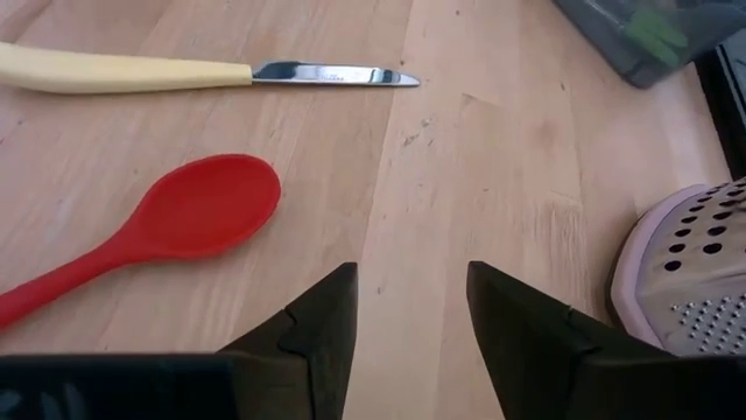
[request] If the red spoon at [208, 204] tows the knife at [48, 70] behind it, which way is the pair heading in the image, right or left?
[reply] right
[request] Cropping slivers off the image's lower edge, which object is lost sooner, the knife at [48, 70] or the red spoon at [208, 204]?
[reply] the red spoon
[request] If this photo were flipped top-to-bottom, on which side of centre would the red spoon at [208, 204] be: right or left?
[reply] left
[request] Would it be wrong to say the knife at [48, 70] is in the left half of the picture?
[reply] no
